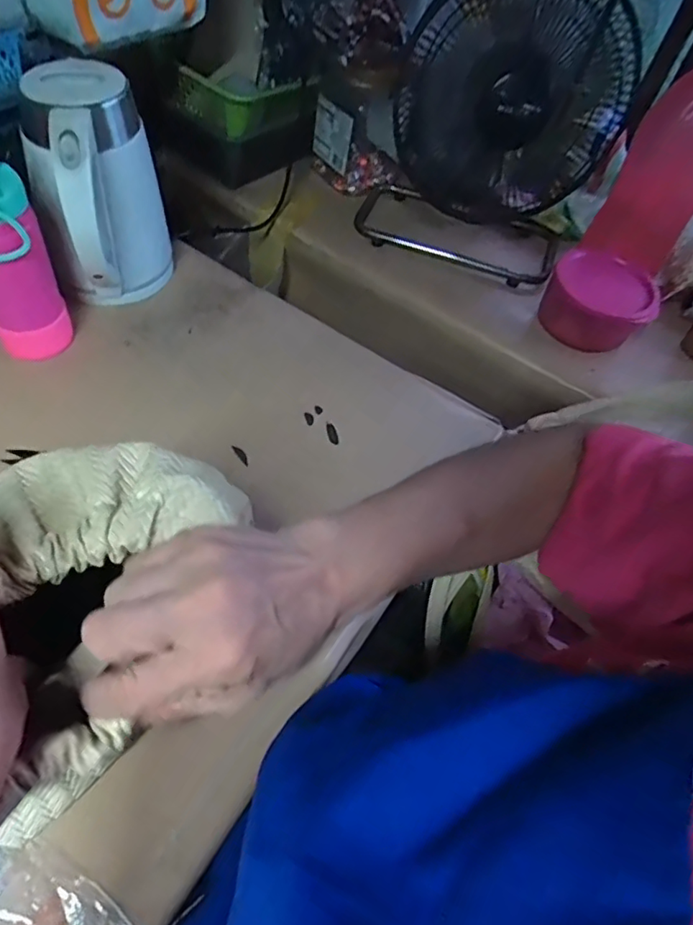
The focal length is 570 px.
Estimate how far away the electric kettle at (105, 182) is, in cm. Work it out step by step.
Edge pixels: (64, 58), (119, 305)
True span ≈ 27.5 cm
Span in the image = √((119 − 64)² + (305 − 58)²) = 253 px
Depth = focal length × true span / span in the image = 570 × 27.5 / 253 = 62.0 cm
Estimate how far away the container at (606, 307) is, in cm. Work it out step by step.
Edge pixels: (553, 270), (654, 319)
True span ≈ 14.5 cm
Span in the image = √((654 − 553)² + (319 − 270)²) = 112 px
Depth = focal length × true span / span in the image = 570 × 14.5 / 112 = 73.8 cm
